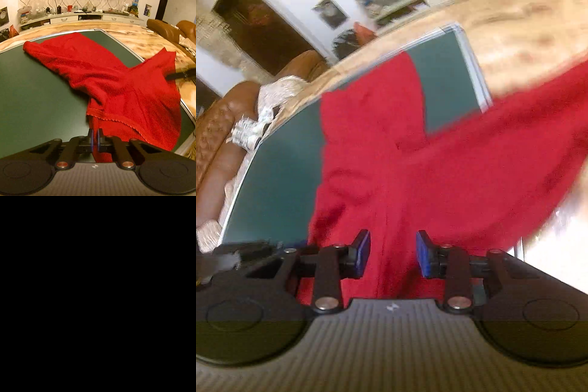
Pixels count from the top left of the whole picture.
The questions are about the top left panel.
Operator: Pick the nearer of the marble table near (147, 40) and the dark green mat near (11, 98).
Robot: dark green mat
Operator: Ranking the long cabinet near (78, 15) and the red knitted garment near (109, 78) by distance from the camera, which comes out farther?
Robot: long cabinet
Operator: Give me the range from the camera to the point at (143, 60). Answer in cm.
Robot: 33
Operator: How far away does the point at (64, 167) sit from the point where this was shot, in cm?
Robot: 5
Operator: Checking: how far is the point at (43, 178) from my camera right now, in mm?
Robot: 41
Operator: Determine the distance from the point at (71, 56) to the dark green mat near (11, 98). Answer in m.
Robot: 0.19
